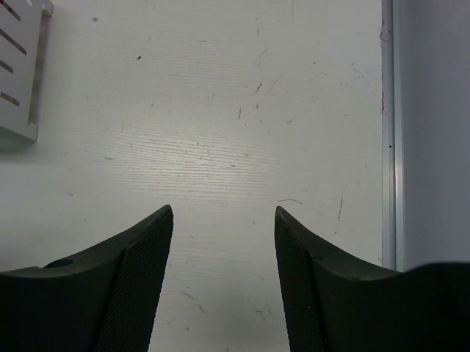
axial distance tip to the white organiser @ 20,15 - 26.0 cm.
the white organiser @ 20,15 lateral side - Left.
